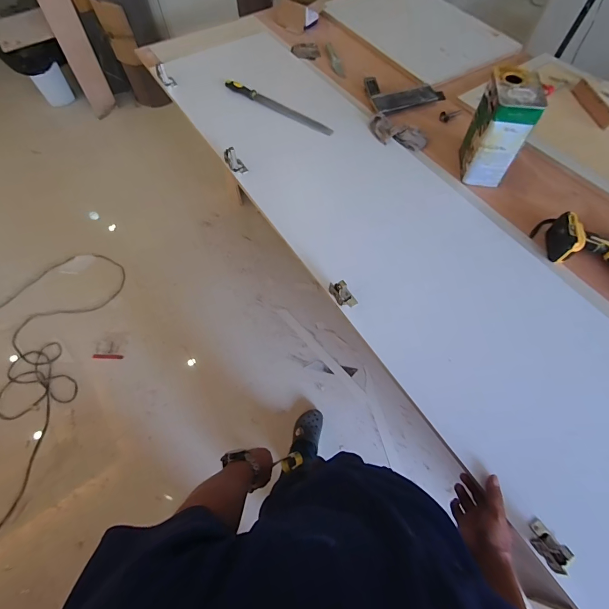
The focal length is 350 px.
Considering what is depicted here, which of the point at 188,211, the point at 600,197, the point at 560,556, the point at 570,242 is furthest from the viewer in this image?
the point at 188,211

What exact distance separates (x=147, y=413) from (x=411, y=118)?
150.4 cm

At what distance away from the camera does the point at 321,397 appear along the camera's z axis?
1.47 metres

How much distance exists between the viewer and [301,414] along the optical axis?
1430 mm

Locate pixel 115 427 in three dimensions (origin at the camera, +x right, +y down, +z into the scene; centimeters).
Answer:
(-78.5, 50.9, 145.4)

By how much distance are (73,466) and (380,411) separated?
1252 millimetres

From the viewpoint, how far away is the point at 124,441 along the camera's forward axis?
4.744ft

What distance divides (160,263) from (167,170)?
2.465 ft

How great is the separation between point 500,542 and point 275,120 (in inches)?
45.80

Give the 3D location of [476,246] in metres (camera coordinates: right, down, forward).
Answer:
(0.462, -0.157, 0.942)

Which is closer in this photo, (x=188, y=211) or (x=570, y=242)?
(x=570, y=242)

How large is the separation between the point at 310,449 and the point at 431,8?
177.3 centimetres

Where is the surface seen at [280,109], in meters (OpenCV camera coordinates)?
(-0.075, -0.608, 1.094)

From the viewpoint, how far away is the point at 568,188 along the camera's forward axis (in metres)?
0.94

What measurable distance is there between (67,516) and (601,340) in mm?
1854

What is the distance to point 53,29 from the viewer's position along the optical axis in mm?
2006

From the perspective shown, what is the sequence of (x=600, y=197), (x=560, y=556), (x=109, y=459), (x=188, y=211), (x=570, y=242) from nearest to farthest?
(x=560, y=556)
(x=570, y=242)
(x=600, y=197)
(x=109, y=459)
(x=188, y=211)

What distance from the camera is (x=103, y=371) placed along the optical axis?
1.51m

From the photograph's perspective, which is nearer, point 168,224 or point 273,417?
point 273,417

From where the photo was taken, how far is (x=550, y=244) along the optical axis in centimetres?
83.7

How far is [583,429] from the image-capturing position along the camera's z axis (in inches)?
32.27

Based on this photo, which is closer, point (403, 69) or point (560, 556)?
point (560, 556)

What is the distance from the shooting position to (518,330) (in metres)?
0.91
